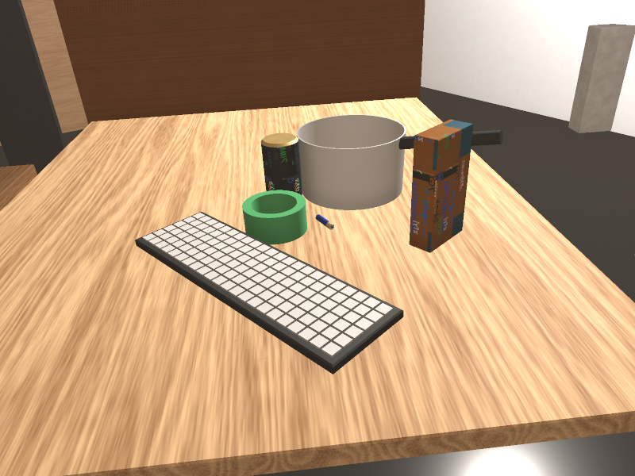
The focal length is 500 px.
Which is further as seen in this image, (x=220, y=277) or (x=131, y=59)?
(x=131, y=59)

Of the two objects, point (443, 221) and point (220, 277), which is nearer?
point (220, 277)

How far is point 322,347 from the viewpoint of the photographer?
22.38 inches

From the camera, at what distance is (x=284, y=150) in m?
0.86

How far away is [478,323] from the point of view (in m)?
0.61

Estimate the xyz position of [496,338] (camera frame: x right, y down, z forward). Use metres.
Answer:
(0.209, 0.117, 0.588)

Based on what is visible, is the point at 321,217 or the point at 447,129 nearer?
the point at 447,129

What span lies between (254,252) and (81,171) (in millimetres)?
599

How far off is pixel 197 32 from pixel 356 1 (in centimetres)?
44.8

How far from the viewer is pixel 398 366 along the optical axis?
556mm

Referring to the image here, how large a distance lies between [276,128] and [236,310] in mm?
784

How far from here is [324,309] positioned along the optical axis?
0.62m

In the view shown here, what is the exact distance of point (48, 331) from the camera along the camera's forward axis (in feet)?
2.10

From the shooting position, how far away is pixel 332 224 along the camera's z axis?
83.2 centimetres

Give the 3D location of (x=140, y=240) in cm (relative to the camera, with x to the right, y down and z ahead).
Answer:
(-28.4, 0.4, 80.7)

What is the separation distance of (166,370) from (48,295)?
26.1 cm

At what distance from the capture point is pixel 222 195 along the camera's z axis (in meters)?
0.98
